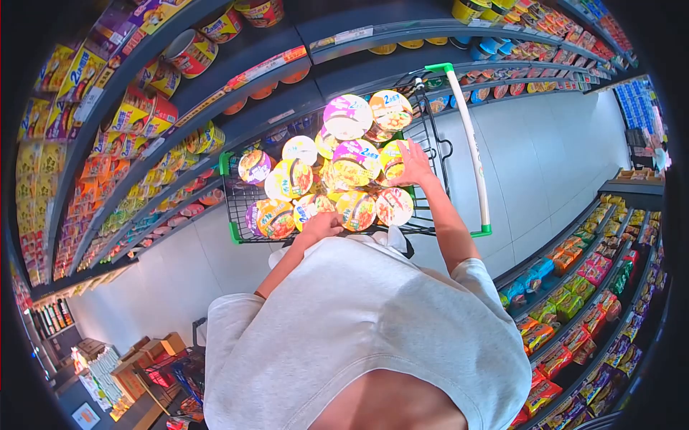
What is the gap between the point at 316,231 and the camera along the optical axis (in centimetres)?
55.9

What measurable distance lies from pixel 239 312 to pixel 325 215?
0.35 meters

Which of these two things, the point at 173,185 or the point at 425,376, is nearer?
the point at 425,376

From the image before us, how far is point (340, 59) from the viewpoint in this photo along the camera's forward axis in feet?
2.29

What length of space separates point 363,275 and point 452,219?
22.8 centimetres

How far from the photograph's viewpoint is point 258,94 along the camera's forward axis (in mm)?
695

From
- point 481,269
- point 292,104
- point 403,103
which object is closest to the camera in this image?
point 481,269

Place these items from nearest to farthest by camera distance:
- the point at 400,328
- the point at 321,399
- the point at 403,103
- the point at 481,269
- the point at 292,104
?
the point at 321,399
the point at 400,328
the point at 481,269
the point at 403,103
the point at 292,104

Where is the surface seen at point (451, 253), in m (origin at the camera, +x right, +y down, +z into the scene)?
(0.222, 0.067, 0.401)

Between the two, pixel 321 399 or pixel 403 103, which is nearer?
pixel 321 399

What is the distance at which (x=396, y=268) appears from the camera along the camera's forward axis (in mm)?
348

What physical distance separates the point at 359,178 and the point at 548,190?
2.16 m

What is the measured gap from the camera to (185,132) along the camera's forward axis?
510 millimetres

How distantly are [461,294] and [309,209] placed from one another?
534mm

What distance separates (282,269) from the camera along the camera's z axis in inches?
18.01

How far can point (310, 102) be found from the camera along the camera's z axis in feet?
2.35

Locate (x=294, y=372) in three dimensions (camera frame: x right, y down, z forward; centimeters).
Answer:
(-4.9, 16.0, 18.5)

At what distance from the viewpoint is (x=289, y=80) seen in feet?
2.35

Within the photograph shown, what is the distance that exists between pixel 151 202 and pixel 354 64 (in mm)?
1173

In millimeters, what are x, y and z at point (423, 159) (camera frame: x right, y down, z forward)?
(221, -163, 548)

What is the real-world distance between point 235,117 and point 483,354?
102.2 centimetres

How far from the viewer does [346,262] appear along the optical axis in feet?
1.27

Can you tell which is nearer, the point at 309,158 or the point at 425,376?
the point at 425,376
